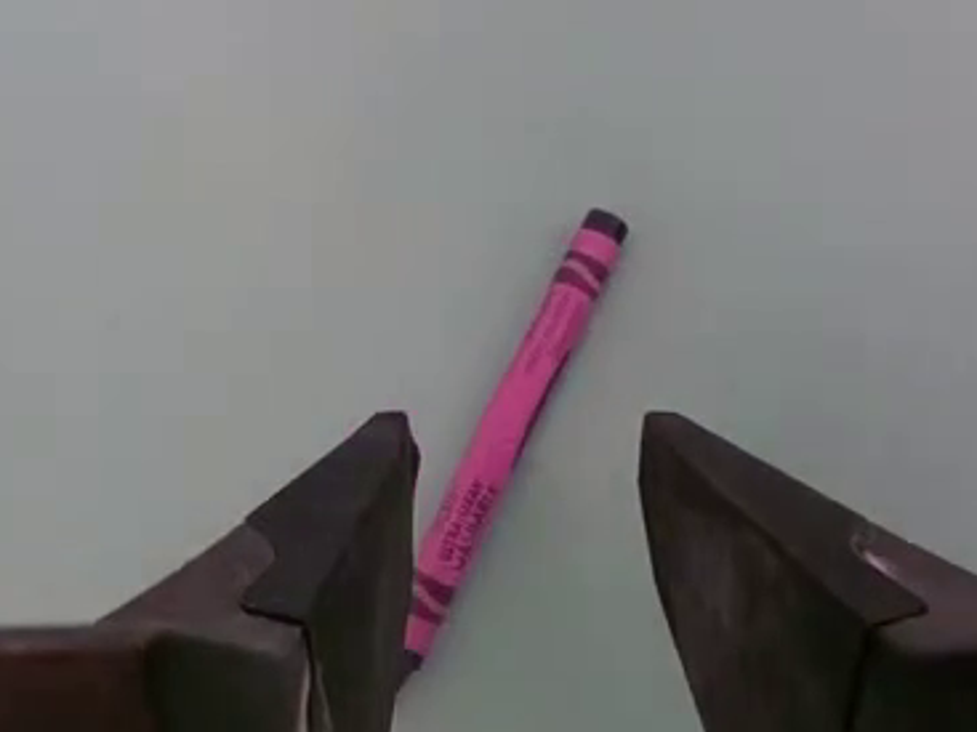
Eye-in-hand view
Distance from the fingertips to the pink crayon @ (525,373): 5 centimeters.
